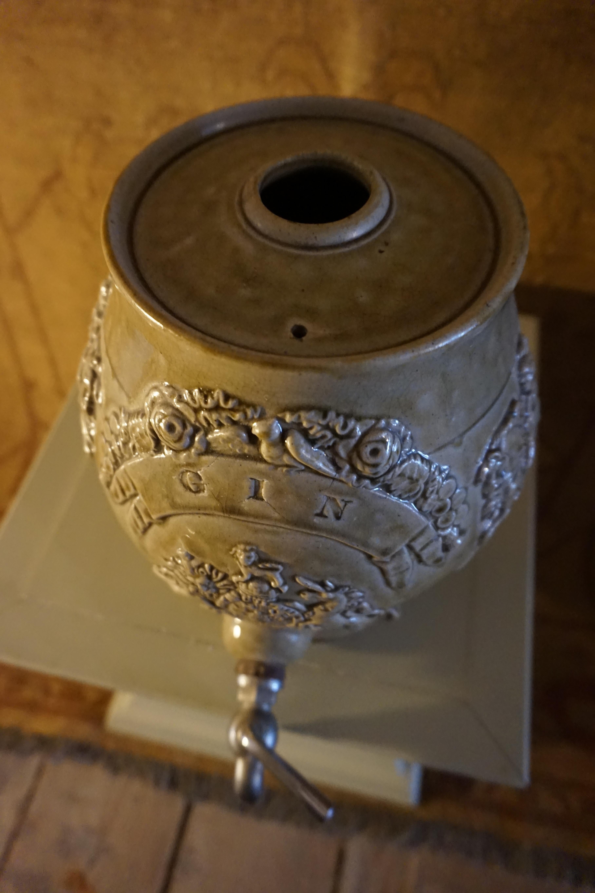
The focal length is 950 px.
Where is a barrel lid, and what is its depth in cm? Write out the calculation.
Position in the image: (315, 229)
Opposite edges: (108, 222), (526, 237)
Apparent span = √((526 - 108)² + (237 - 222)²) = 418 px
Physical span ≈ 20.3 cm
Depth = focal length × physical span / apparent span = 950 × 20.3 / 418 = 46.1 cm
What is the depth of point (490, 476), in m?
0.48
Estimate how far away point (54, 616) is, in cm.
65.5
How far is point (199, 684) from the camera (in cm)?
63.5
